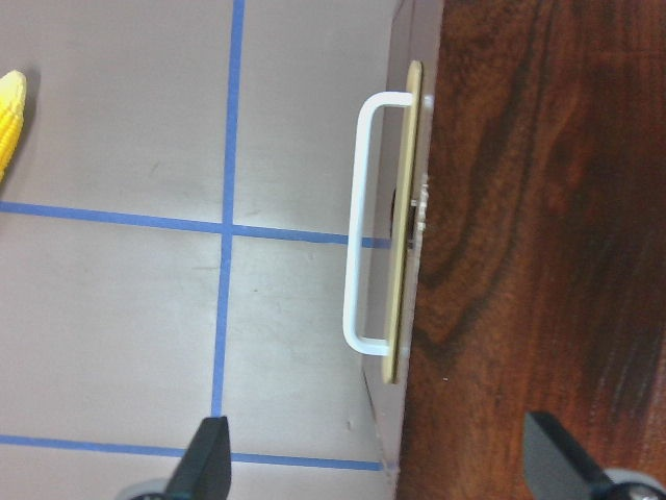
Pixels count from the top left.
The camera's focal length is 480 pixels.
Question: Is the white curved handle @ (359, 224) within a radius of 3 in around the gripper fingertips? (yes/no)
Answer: No

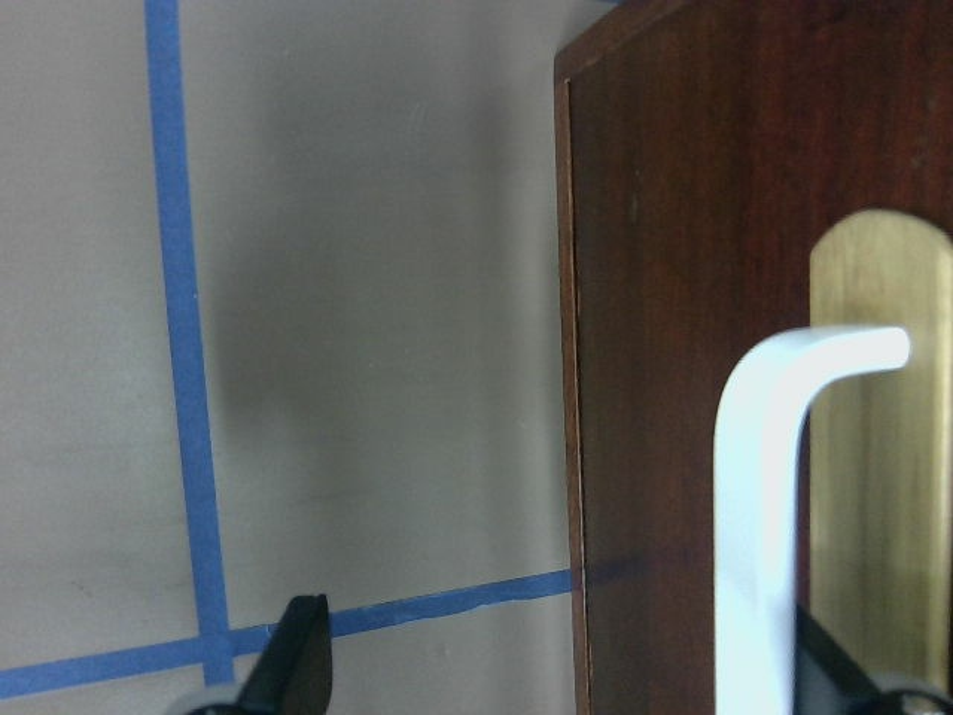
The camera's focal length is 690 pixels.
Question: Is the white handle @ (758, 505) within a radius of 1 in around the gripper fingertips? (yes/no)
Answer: No

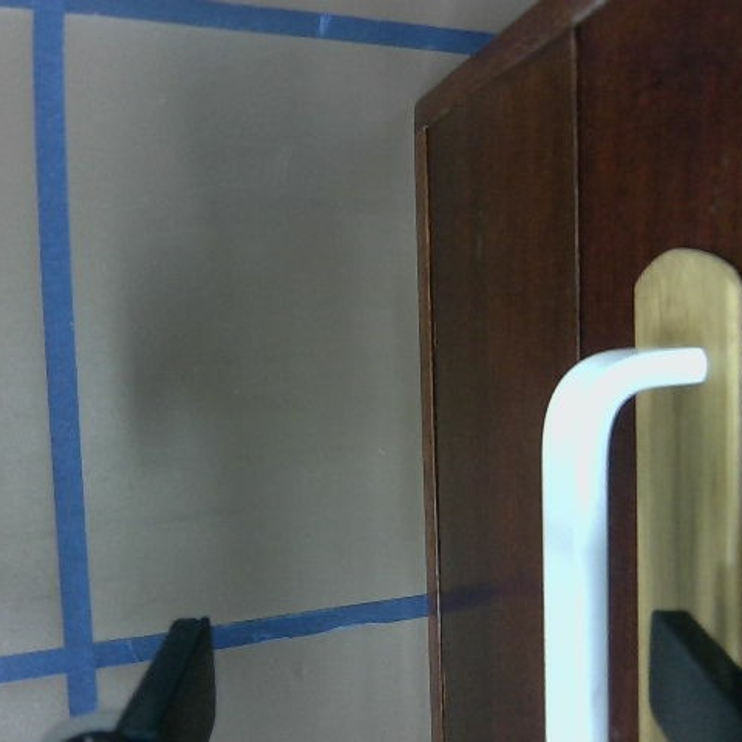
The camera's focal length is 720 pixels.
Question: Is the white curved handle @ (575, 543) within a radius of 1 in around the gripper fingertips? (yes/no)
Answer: No

